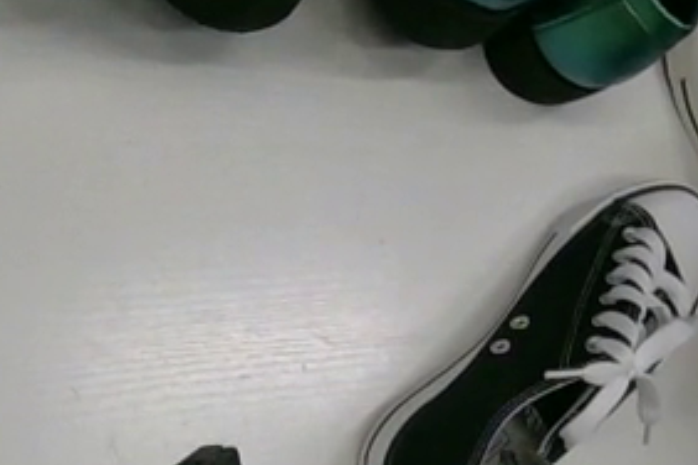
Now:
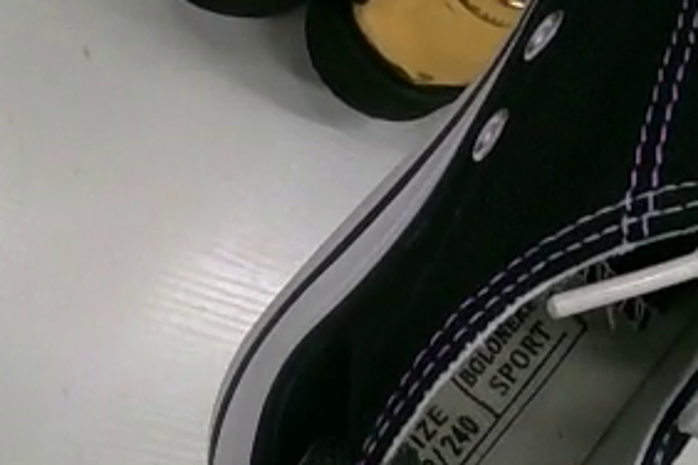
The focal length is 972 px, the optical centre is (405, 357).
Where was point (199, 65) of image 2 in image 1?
[64, 48]
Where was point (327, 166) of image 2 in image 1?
[214, 102]
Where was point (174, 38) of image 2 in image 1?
[31, 31]
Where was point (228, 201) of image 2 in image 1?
[145, 163]
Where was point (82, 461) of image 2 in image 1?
[118, 447]
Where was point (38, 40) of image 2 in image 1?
out of view
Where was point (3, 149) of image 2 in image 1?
out of view
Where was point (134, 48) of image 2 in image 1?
out of view
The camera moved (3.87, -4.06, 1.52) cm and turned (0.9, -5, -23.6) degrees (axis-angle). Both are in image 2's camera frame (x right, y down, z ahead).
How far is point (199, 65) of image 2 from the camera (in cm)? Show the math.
Match in image 1: (64, 48)
Lens distortion: small
With the camera's turn undone = (64, 48) rotated by (-0.9, 5, 23.6) degrees = (300, -20)
Shift in x = 300 - 199 = 101 px
Pixels from centre = 300 - 405 = -105 px
Depth = (focal length · move right - pixels from centre · move ahead) / shift = (972 · 3.87 - (-105) · 1.52) / 101 = (3761.64 - (-159.6)) / 101 = 3921.24 / 101 = 38.8 cm
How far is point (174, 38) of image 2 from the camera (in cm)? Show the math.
Match in image 1: (31, 31)
Lens distortion: small
With the camera's turn undone = (31, 31) rotated by (-0.9, 5, 23.6) degrees = (277, -47)
Shift in x = 277 - 174 = 103 px
Pixels from centre = 277 - 405 = -128 px
Depth = (focal length · move right - pixels from centre · move ahead) / shift = (972 · 3.87 - (-128) · 1.52) / 103 = (3761.64 - (-194.56)) / 103 = 3956.2 / 103 = 38.4 cm
